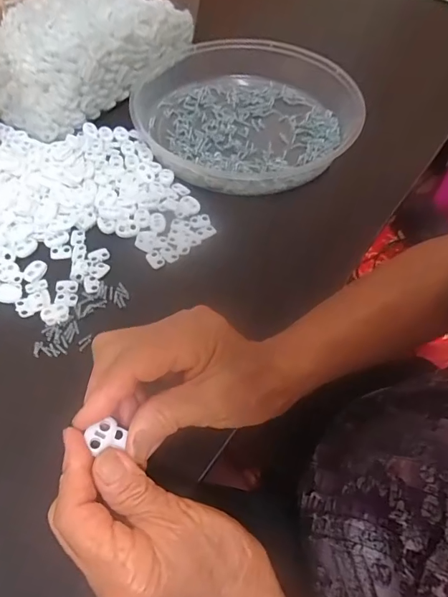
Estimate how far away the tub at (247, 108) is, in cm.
46.1
